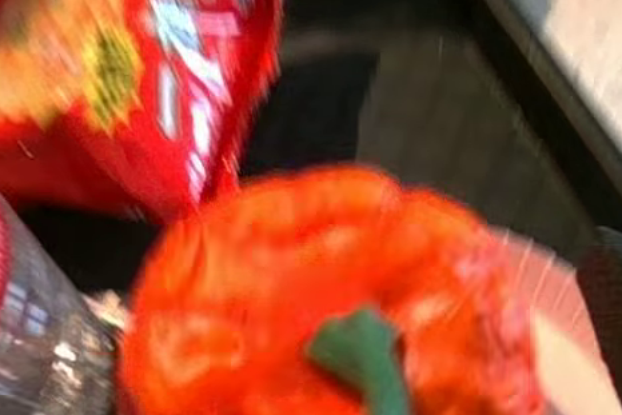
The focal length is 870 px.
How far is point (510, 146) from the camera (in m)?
0.22
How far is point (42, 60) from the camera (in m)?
0.20
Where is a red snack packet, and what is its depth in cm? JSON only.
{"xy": [118, 75], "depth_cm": 19.5}
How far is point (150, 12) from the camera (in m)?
0.20
